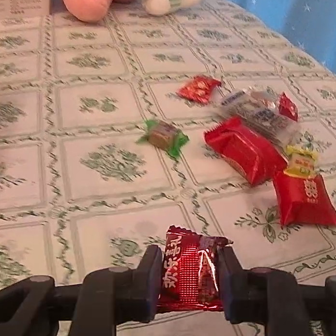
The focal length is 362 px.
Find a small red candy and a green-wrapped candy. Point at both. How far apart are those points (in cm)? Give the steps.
Small red candy: at (198, 88), depth ≈ 38.0 cm
Green-wrapped candy: at (165, 137), depth ≈ 30.7 cm
Offset in the image plane ≈ 6.5 cm
Depth offset = 38.0 − 30.7 = 7.3 cm
Distance = √(offset in the image plane² + depth offset²) = √(6.5² + 7.3²) = 9.8 cm
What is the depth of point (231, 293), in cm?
9.6
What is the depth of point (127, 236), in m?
0.240
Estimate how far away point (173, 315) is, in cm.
20.1
